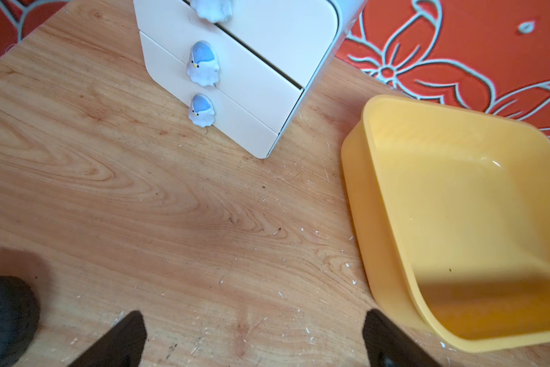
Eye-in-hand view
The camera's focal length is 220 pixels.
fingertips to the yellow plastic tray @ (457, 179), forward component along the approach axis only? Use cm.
Along the tool axis, the yellow plastic tray @ (457, 179) sits beyond the tool tip by 24.7 cm.
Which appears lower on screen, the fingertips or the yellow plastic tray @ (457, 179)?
In the photo, the fingertips appear lower than the yellow plastic tray @ (457, 179).
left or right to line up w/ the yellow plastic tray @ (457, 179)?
The yellow plastic tray @ (457, 179) lies to the gripper's right.
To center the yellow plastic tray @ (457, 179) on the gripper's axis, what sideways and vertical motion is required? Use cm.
To center the yellow plastic tray @ (457, 179) on the tool axis, the gripper moves 30.8 cm right and 4.4 cm down.
